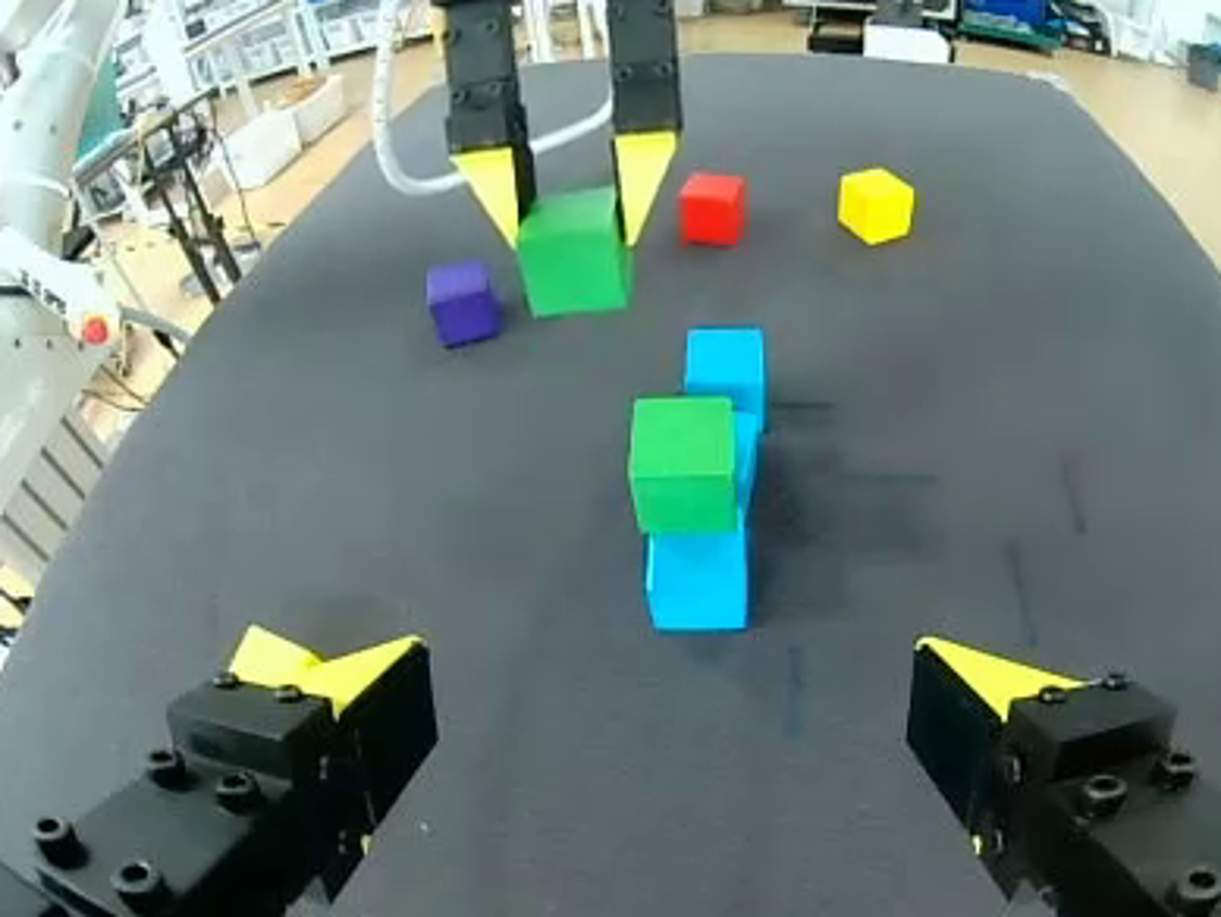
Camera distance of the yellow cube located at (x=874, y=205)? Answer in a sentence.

Along the camera's viewing axis, the yellow cube located at (x=874, y=205) is 34.3 cm out.

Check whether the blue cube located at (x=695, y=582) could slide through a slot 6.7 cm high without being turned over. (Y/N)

Y

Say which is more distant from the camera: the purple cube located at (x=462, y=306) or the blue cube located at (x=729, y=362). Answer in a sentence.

In this photo, of the purple cube located at (x=462, y=306) and the blue cube located at (x=729, y=362), the more distant one is the purple cube.

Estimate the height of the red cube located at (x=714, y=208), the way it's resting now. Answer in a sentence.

As it sits, the red cube located at (x=714, y=208) is 2.9 cm tall.

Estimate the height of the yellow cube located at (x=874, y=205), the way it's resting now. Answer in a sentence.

As it sits, the yellow cube located at (x=874, y=205) is 2.9 cm tall.

